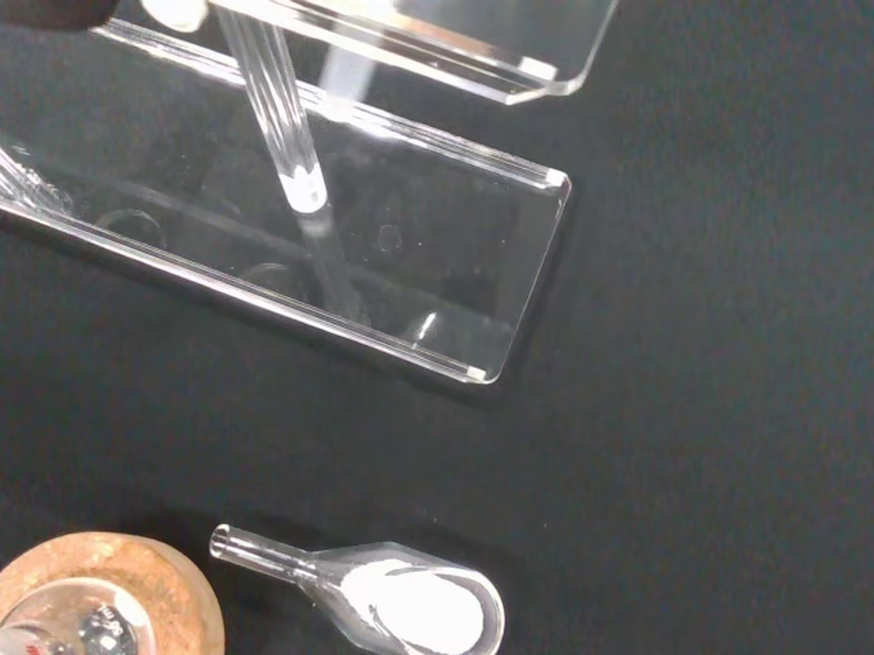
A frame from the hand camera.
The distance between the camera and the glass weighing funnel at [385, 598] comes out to 29.2 centimeters.
